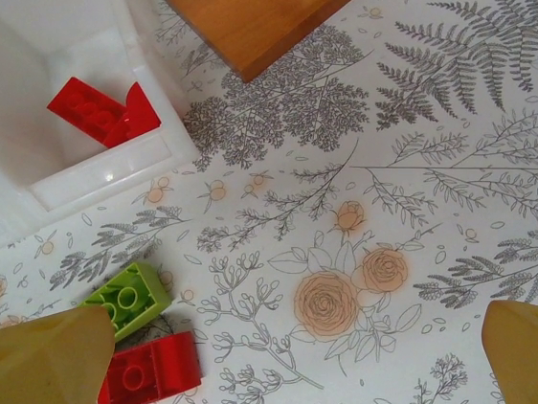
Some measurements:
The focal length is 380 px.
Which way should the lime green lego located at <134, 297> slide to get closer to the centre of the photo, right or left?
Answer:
right
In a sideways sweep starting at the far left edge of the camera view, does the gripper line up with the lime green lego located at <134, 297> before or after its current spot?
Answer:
before
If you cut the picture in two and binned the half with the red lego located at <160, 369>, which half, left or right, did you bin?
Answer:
left
